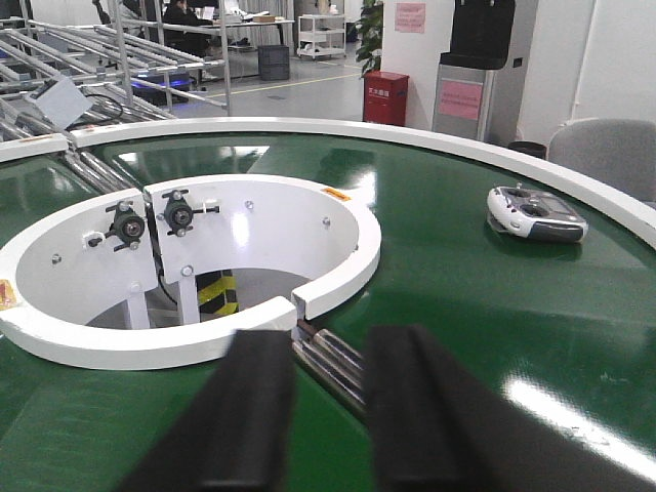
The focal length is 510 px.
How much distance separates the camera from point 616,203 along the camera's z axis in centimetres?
102.0

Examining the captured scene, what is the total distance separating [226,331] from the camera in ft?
2.10

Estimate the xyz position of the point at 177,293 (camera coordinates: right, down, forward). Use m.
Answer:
(-0.352, 0.154, 1.189)

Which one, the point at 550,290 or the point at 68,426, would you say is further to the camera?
the point at 550,290

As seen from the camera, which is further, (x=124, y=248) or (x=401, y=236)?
(x=124, y=248)

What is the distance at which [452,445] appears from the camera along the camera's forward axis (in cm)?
8.2

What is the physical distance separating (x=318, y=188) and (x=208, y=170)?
1.170 feet

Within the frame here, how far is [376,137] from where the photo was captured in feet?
5.05

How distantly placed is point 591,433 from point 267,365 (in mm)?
571

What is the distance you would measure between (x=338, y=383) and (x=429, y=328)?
6.70 inches

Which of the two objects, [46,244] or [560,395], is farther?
[46,244]

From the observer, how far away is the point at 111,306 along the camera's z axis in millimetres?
1052

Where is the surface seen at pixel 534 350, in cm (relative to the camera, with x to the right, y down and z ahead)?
(27.1, 16.1, 67.1)

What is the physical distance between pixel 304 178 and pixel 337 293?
55.7 centimetres

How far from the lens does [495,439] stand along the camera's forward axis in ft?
0.26

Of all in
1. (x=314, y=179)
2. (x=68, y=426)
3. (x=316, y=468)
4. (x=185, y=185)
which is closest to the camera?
(x=316, y=468)

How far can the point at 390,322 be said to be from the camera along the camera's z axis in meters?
0.72

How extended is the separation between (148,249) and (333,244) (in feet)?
1.31

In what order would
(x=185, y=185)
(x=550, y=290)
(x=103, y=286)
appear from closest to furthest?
(x=550, y=290) < (x=103, y=286) < (x=185, y=185)

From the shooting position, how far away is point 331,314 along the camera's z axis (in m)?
0.74

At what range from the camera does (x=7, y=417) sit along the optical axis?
56.1 cm

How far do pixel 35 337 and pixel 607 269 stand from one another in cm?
86.3

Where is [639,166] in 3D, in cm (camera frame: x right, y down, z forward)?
(89.3, -17.7, 146.8)
